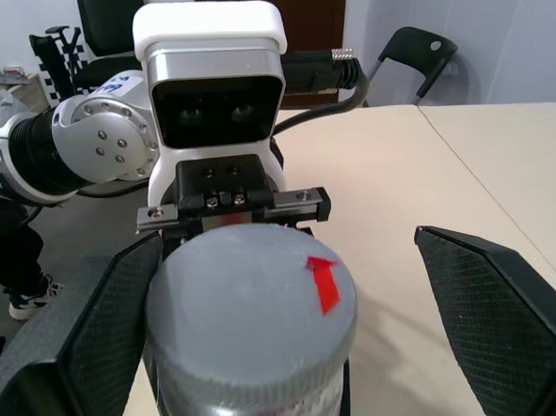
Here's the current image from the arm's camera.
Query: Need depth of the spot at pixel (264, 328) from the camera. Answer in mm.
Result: Close to 77 mm.
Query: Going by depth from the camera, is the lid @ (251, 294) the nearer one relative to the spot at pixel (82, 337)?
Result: no
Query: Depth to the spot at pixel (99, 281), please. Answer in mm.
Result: That's 66 mm.
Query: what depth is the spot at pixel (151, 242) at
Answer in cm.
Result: 8.7 cm, roughly.
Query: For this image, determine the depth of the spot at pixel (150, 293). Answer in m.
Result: Close to 0.087 m.
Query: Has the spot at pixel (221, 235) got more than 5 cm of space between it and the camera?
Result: yes
